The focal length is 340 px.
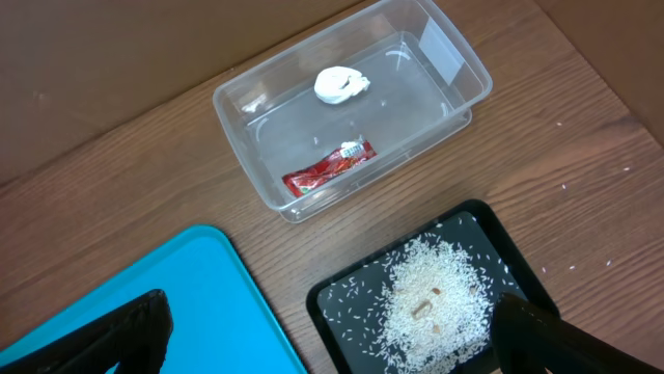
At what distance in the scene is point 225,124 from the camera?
0.428m

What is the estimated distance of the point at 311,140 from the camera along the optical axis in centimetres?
51.7

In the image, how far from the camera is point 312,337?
452mm

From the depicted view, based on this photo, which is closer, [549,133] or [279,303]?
[279,303]

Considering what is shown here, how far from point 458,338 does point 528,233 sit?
0.175 metres

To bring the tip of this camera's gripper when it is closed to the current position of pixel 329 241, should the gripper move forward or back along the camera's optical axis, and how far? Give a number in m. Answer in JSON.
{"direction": "forward", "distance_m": 0.387}

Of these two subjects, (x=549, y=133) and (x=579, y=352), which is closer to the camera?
(x=579, y=352)

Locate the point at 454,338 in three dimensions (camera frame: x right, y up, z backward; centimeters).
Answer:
(16.5, -19.9, -43.7)

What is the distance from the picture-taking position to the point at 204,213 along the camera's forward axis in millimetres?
504

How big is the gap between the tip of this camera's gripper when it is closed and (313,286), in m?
0.386

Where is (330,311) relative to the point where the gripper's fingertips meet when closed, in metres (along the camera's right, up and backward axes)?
(0.002, -0.135, -0.361)

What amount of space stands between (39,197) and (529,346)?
67.7cm

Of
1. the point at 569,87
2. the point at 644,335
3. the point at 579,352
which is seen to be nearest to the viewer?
the point at 579,352

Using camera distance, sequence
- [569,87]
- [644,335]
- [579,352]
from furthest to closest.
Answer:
[569,87], [644,335], [579,352]

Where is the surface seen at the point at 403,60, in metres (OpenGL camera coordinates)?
(0.119, 0.200, -0.539)

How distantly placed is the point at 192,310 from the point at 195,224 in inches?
4.73

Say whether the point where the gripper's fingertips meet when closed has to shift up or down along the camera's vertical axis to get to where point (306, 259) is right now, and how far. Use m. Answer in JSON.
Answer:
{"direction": "down", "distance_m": 0.070}

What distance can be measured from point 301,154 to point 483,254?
0.971ft

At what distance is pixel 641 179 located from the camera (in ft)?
1.559

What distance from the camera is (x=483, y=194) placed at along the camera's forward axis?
48.4cm

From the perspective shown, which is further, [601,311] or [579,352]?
[601,311]

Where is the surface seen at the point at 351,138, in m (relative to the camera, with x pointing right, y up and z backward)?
(0.034, 0.071, -0.514)

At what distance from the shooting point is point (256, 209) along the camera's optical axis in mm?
500

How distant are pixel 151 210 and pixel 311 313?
287 millimetres

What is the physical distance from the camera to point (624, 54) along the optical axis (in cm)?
47.1

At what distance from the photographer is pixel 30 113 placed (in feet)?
1.448

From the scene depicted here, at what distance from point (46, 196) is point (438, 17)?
0.646m
